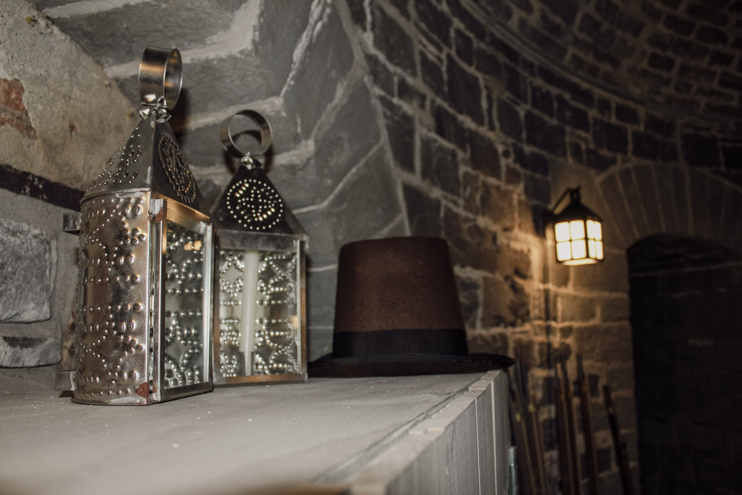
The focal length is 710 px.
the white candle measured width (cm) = 1.8
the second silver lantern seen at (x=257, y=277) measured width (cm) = 12.1
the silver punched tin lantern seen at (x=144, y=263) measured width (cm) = 14.2
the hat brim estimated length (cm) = 28.0
